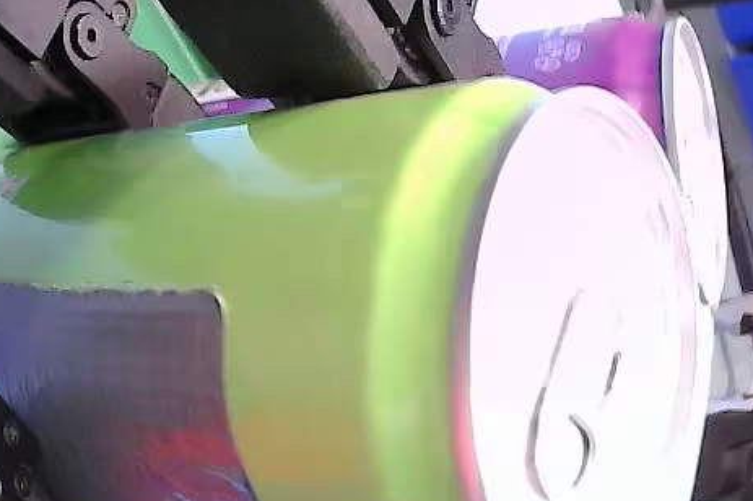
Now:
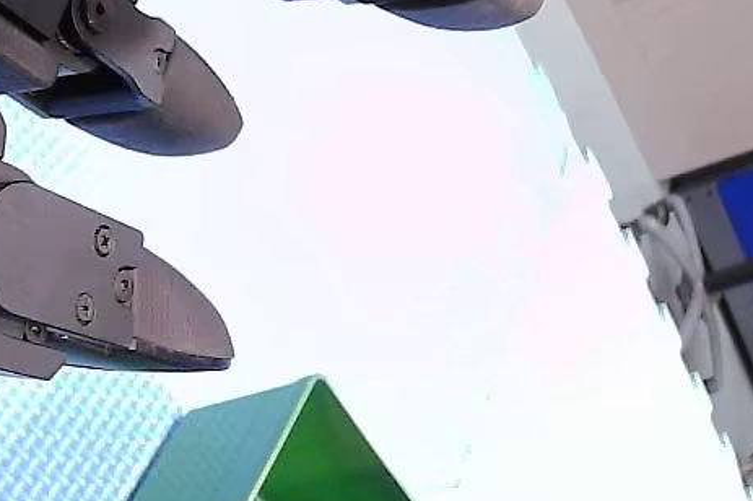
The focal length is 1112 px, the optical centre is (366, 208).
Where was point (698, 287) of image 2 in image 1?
[657, 1]
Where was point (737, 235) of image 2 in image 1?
out of view
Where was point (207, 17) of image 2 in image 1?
out of view
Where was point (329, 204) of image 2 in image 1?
out of view
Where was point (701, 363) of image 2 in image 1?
hidden
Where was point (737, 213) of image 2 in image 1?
out of view
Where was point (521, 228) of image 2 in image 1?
out of view
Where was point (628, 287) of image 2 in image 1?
out of view
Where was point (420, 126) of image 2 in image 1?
out of view
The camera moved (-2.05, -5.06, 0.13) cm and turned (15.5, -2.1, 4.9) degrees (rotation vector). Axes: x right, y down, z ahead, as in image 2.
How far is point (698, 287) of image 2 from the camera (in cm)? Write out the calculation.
In image 1: (657, 1)
Lens distortion: too large to triangulate
Depth: about 231.6 cm
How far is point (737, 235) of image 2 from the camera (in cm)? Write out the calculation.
In image 1: out of view, so can't triangulate
Depth: about 265.5 cm
